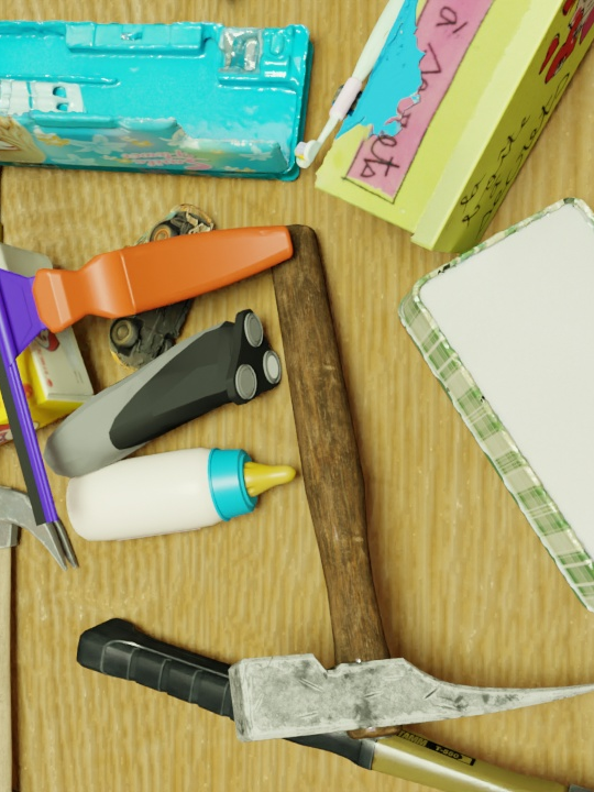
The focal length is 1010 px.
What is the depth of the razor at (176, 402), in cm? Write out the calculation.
Edges: (44, 459), (269, 343)
Actual span across the view ≈ 15.7 cm
Span in pixels = √((269 - 44)² + (459 - 343)²) = 253 px
Depth = focal length · actual span / span in pixels = 1010 · 15.7 / 253 = 62.7 cm
